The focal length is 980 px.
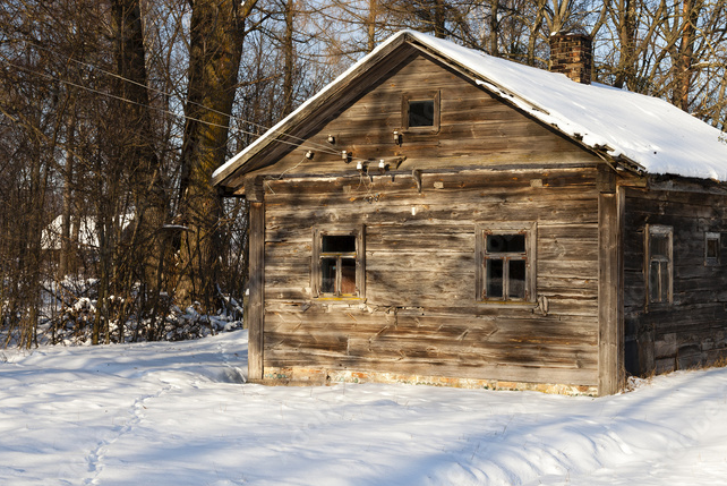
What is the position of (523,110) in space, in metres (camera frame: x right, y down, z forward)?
(2.27, -1.88, 13.86)

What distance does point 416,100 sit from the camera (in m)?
15.2

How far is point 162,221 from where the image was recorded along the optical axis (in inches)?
900

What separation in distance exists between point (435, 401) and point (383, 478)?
4591 millimetres

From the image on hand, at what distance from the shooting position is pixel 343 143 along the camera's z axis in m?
15.8

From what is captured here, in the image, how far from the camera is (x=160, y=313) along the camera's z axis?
21993 mm

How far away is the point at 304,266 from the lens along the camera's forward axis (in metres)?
16.1

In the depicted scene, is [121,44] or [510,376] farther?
[121,44]

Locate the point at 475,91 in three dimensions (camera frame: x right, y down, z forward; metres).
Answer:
(1.68, -2.28, 14.72)

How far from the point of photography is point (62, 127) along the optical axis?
23509 mm

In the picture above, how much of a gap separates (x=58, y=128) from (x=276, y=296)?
24.2ft

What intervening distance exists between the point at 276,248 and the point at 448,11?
13451 mm

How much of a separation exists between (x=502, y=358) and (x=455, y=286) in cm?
130

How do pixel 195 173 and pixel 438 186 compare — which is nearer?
pixel 438 186

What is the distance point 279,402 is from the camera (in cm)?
1257

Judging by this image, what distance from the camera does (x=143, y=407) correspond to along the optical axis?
1192 centimetres

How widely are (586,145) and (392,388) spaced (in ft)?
14.7

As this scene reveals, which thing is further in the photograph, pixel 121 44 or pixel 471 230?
pixel 121 44

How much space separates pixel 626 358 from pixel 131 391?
709cm

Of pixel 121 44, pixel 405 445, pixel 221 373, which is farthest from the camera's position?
pixel 121 44

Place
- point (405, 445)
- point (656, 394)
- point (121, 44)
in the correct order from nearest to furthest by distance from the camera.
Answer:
1. point (405, 445)
2. point (656, 394)
3. point (121, 44)

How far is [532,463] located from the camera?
9370mm

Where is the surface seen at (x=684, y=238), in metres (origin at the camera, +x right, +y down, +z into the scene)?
(5.22, -0.07, 15.82)
